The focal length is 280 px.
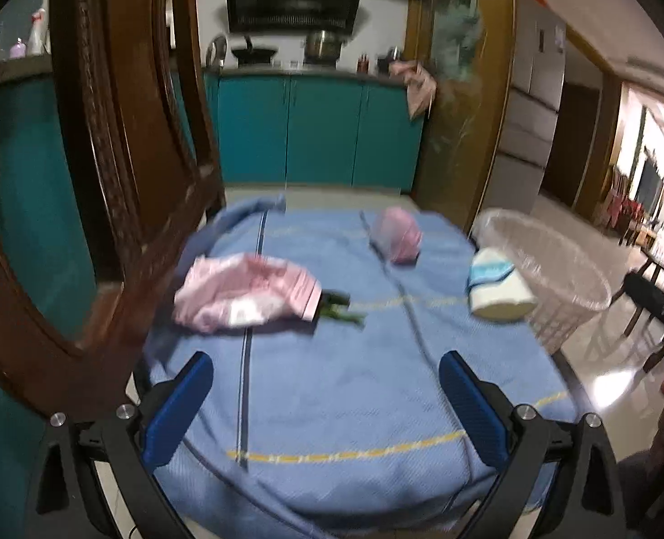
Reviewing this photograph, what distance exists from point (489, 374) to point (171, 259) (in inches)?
12.40

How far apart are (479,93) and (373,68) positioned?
1.055 m

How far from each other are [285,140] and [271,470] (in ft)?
5.526

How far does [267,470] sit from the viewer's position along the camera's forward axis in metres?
0.146

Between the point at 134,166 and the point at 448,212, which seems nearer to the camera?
the point at 134,166

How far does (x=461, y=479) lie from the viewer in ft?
0.487

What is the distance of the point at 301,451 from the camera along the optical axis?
16.4 centimetres

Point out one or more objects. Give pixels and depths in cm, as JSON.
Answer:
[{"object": "cloth", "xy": [336, 392], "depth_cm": 21.0}]

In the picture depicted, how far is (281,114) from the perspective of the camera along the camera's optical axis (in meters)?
1.438

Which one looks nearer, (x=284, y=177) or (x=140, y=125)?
(x=140, y=125)

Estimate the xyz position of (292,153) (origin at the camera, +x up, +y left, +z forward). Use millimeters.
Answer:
(717, 241, 1595)

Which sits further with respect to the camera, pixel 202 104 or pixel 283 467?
pixel 202 104

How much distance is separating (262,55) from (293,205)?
3.413ft

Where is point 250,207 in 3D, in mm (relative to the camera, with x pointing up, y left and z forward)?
(107, 139, 452)

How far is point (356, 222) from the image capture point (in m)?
0.452

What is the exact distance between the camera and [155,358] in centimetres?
17.8

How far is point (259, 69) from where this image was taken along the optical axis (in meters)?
1.251

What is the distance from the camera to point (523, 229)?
1.537 ft
